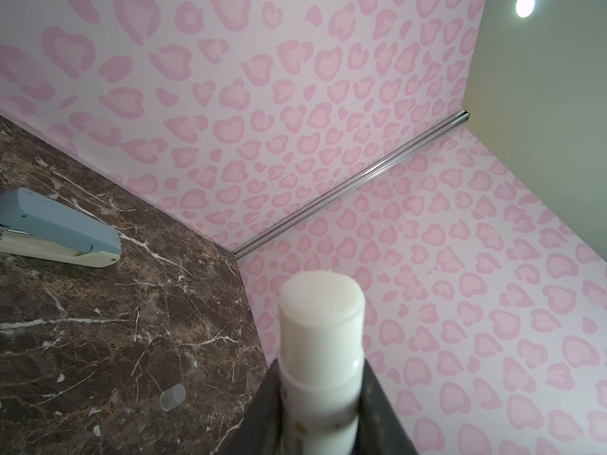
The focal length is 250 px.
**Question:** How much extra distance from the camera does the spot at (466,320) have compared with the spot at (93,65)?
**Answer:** 10.1 inches.

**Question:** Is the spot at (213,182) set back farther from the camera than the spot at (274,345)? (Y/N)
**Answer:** N.

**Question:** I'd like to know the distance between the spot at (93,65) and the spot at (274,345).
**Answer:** 29.2 inches.

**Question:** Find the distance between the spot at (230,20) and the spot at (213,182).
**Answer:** 13.7 inches.

